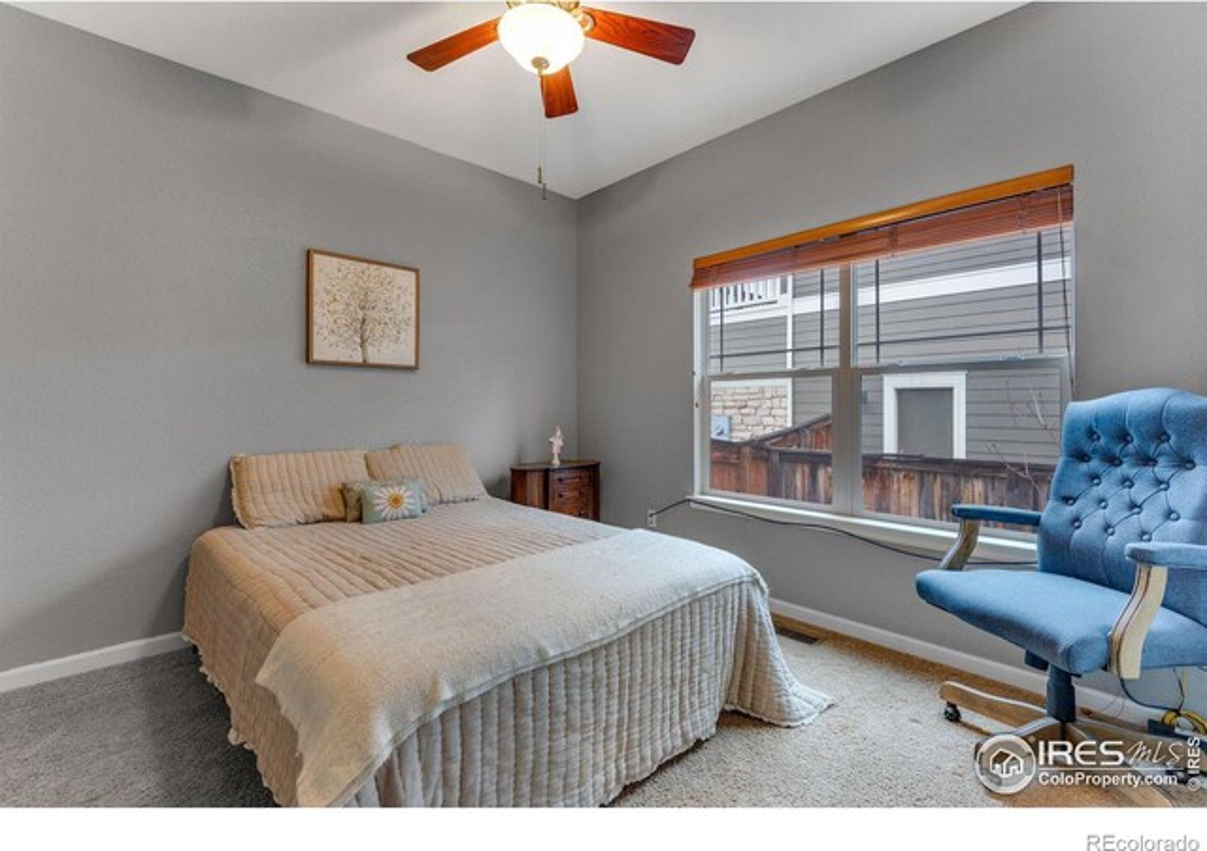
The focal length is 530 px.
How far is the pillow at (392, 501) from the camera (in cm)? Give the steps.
Endpoints: (360, 503), (425, 499)
True span ~ 31.7 cm
Apparent span = sqrt((425 - 360)**2 + (503 - 499)**2) = 65 px
Distance = focal length * true span / apparent span = 530 * 31.7 / 65 = 258.5 cm
